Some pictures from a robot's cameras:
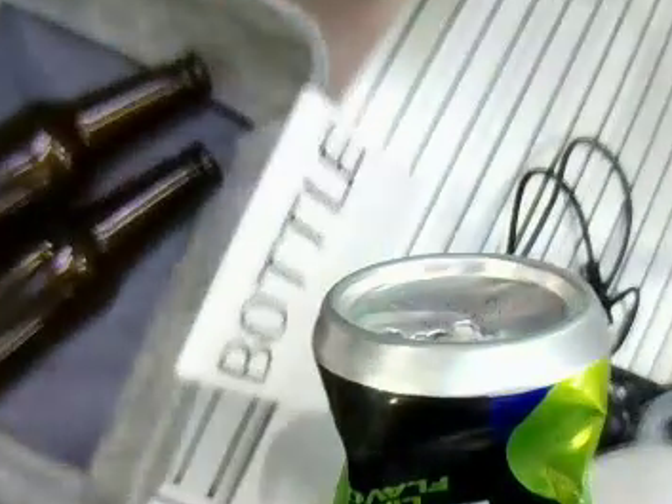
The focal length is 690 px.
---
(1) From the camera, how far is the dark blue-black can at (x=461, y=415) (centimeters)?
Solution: About 9.9 cm.
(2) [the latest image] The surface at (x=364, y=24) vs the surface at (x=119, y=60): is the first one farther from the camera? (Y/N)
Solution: Y.
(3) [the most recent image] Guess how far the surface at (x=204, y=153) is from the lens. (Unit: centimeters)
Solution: About 39.8 cm.
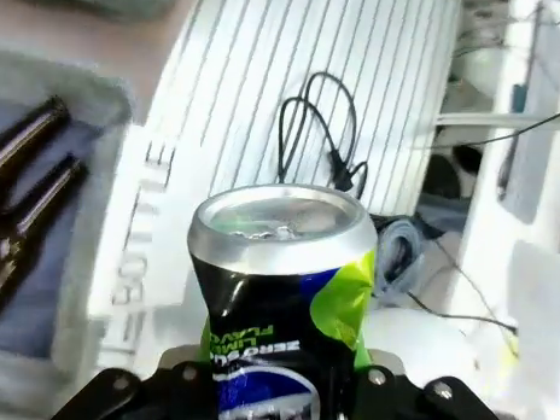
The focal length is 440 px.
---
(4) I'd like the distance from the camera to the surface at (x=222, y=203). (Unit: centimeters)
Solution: About 12.9 cm.
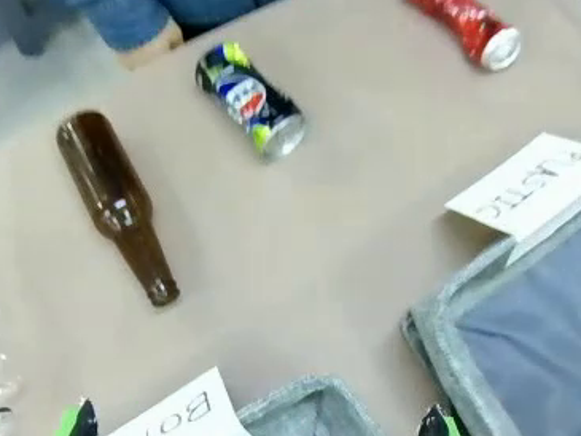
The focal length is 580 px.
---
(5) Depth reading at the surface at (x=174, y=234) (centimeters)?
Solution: About 45.5 cm.
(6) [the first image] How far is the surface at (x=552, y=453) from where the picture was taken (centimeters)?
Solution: About 10.0 cm.
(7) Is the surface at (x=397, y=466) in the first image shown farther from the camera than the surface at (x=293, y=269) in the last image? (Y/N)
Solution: N.
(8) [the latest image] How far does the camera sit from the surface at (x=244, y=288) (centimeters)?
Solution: About 44.1 cm.
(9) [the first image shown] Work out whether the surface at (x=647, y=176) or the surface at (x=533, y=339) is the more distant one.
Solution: The surface at (x=647, y=176).
